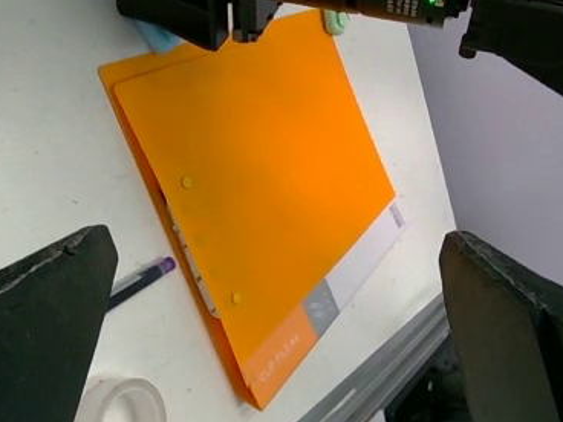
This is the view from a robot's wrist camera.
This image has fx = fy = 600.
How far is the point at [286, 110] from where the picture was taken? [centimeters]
The camera is 51.7 cm from the point at [286, 110].
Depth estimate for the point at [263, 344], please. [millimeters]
It's roughly 430 mm from the lens.
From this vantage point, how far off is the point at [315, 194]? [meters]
It's roughly 0.526 m from the lens.
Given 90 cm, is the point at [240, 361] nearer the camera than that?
Yes
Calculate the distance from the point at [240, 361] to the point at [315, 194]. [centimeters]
roughly 17.4 cm
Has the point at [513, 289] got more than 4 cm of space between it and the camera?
Yes
